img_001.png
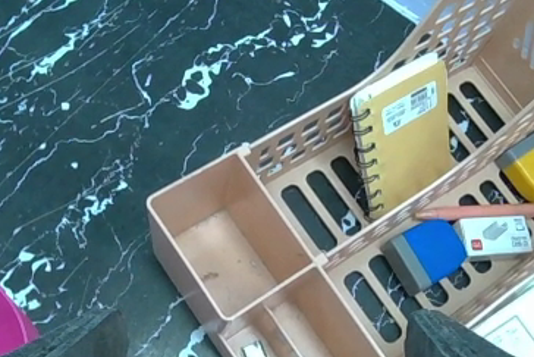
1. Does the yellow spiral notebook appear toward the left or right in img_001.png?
right
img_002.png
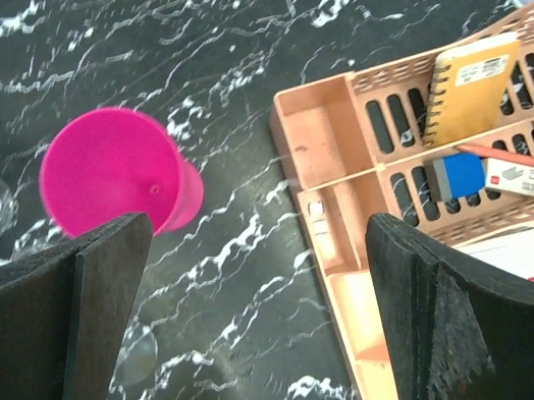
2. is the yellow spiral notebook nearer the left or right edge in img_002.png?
right
